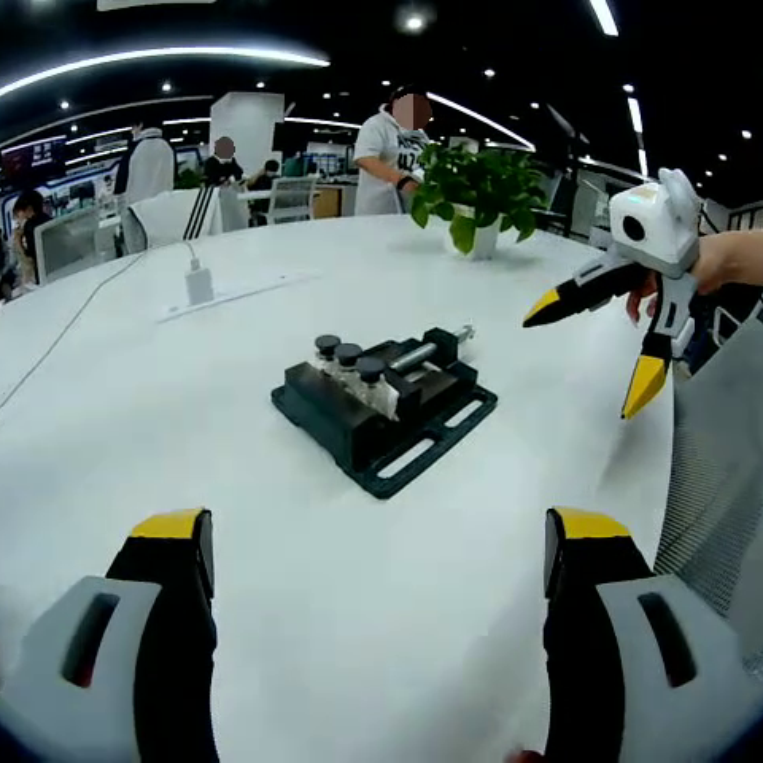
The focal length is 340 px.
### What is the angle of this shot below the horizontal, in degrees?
Approx. 35 deg

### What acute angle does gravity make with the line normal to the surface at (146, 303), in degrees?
Approx. 0 deg

